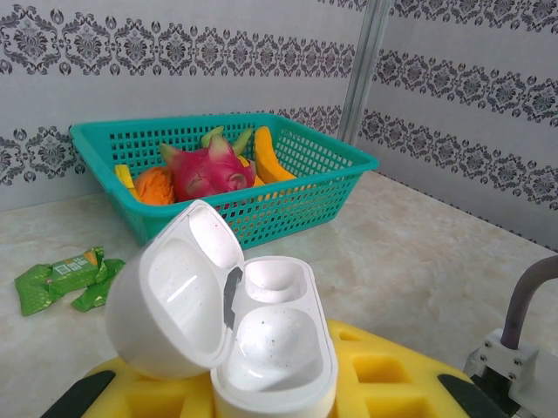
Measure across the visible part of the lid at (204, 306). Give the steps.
Physical size ≈ 3.0 cm
Opposite edges: (170, 222), (225, 356)
Apparent size = sqrt((225 - 170)^2 + (356 - 222)^2) = 145 px
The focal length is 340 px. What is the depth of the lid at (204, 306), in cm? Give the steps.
Distance from the camera = focal length * physical size / apparent size = 340 * 3.0 / 145 = 7.0 cm
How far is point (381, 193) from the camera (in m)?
0.649
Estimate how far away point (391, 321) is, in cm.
36.0
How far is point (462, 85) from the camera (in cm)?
65.4
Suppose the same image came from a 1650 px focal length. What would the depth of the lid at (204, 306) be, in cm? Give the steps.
Distance from the camera = focal length * physical size / apparent size = 1650 * 3.0 / 145 = 34.1 cm
